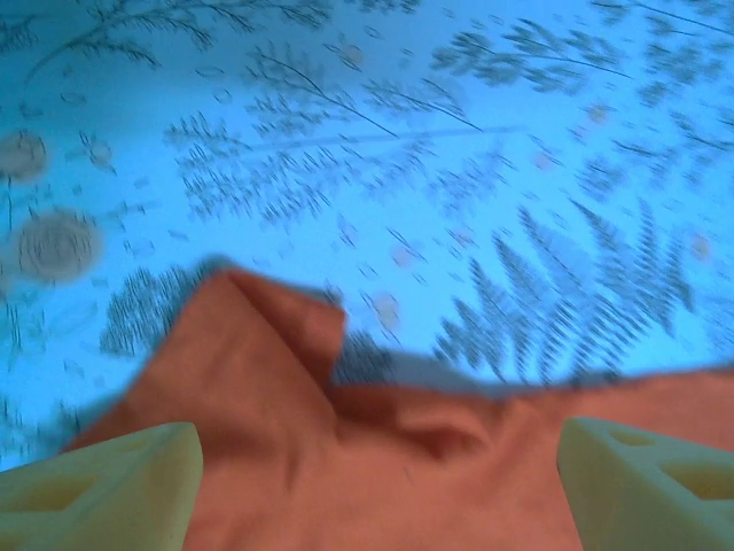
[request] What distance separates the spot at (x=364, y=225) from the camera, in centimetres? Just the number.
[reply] 20.9
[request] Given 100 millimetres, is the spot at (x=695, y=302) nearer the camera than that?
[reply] No
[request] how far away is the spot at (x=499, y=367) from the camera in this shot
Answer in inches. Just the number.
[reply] 8.8
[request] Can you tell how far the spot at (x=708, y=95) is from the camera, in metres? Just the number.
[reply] 0.247
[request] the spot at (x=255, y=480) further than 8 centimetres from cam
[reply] Yes
